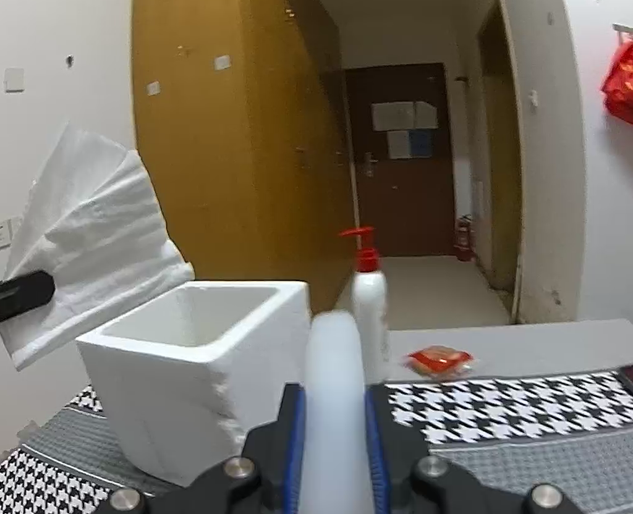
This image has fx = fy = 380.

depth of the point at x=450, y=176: 367.9 cm.
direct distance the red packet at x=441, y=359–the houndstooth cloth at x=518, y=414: 13.1 cm.
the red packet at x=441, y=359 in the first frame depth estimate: 46.0 cm.
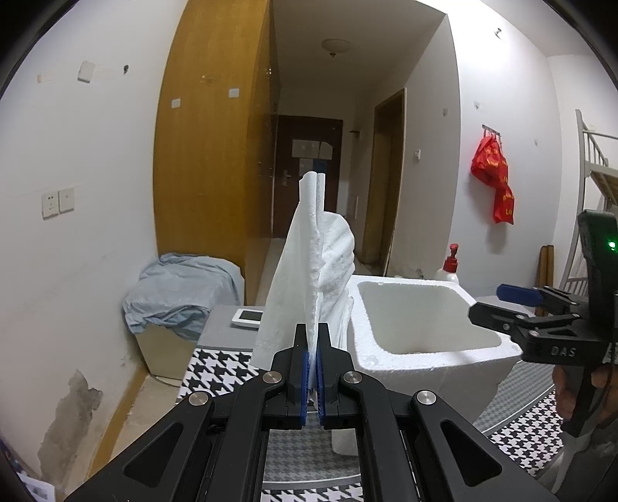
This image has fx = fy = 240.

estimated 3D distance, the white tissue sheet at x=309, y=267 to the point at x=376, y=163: 288.4 cm.
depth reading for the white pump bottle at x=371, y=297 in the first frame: 43.8 cm.
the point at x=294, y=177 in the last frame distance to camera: 359.7 cm.
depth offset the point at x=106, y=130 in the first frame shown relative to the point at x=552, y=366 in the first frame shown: 95.5 cm.
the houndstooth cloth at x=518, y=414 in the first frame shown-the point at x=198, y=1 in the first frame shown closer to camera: The houndstooth cloth at x=518, y=414 in the first frame shown.
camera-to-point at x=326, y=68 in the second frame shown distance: 229.1 cm.
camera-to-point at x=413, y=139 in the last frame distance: 165.9 cm.
